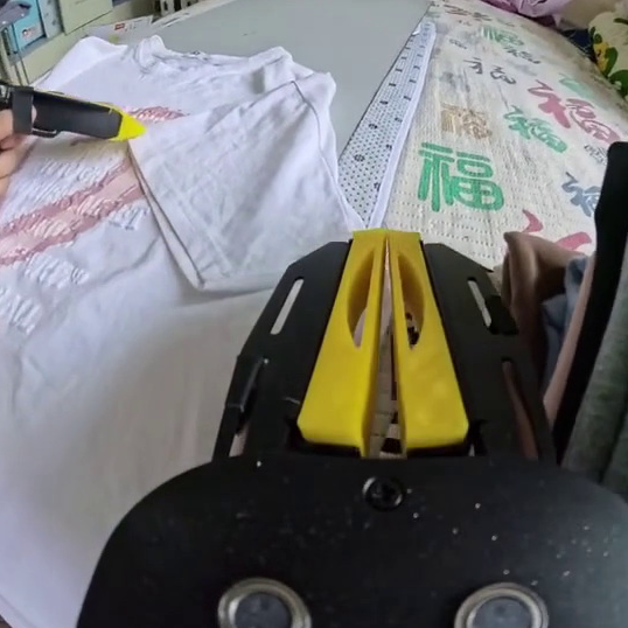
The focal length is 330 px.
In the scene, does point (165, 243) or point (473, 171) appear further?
point (473, 171)

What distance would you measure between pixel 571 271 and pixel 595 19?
5.624 ft

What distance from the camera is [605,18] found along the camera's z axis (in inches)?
24.98

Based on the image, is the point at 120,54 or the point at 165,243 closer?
the point at 165,243

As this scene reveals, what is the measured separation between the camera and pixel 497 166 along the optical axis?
0.323m

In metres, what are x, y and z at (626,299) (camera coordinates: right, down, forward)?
(0.120, 0.001, 0.091)

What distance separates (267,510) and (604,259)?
0.541ft

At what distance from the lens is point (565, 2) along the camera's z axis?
78.0 centimetres

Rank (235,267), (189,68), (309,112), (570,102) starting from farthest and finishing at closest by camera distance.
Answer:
1. (570,102)
2. (189,68)
3. (309,112)
4. (235,267)

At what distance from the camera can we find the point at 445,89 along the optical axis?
41.2cm

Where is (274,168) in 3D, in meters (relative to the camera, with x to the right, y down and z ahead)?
(-0.039, -0.127, 0.278)

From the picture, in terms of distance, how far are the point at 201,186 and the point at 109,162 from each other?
0.396ft

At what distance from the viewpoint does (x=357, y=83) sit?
0.389m

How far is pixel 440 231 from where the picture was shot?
27.8 cm

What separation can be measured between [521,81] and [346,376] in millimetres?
764

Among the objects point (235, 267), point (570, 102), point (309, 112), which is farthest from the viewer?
point (570, 102)

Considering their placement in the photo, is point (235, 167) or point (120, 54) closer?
point (235, 167)

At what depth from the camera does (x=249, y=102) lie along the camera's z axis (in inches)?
12.47

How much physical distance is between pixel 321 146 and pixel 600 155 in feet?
1.577

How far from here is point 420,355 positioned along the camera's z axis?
7.4cm

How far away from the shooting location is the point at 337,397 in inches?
2.81

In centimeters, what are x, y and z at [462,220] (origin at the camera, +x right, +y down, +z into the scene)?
(14.3, -8.9, 28.7)

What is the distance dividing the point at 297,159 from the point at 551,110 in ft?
1.736
